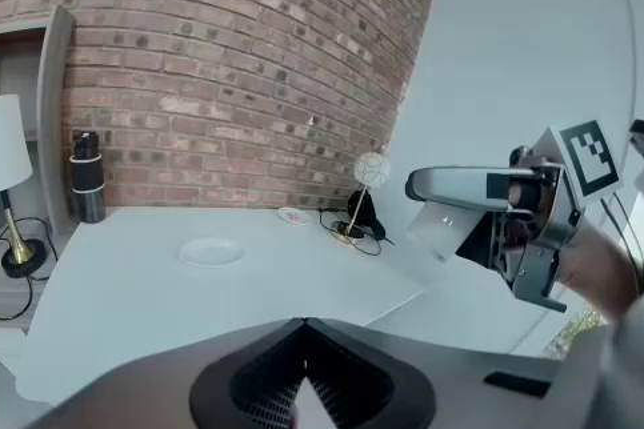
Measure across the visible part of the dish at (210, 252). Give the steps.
Real span ≈ 16.9 cm
Edges: (180, 251), (244, 251)
Apparent span = 244 − 180 = 64 px
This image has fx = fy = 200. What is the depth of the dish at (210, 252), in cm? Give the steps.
Depth = focal length × real span / apparent span = 200 × 16.9 / 64 = 52.8 cm
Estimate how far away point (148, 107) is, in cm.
46.4
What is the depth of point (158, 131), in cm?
51.3
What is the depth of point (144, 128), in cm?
48.7
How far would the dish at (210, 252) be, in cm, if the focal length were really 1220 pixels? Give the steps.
Depth = focal length × real span / apparent span = 1220 × 16.9 / 64 = 322.2 cm
